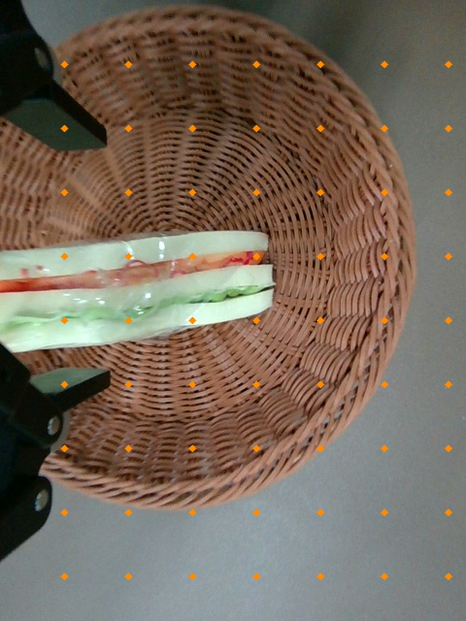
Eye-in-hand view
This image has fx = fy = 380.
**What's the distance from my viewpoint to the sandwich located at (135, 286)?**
approx. 179 mm

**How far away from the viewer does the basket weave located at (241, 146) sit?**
approx. 249 mm

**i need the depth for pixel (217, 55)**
approx. 227 mm

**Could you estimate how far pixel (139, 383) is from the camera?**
approx. 259 mm

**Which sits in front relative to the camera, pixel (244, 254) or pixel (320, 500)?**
pixel (244, 254)

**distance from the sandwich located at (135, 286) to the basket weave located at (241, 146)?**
approx. 132 mm

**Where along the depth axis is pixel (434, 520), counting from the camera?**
approx. 234 mm

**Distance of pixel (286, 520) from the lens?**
approx. 251 mm

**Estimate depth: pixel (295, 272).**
approx. 237 mm

